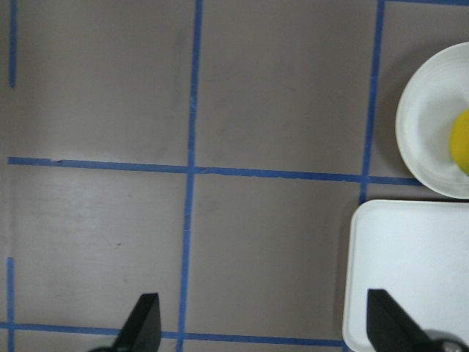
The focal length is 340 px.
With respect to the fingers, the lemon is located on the right.
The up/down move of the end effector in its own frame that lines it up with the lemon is 5.9 cm up.
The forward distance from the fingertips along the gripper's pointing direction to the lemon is 29.0 cm.
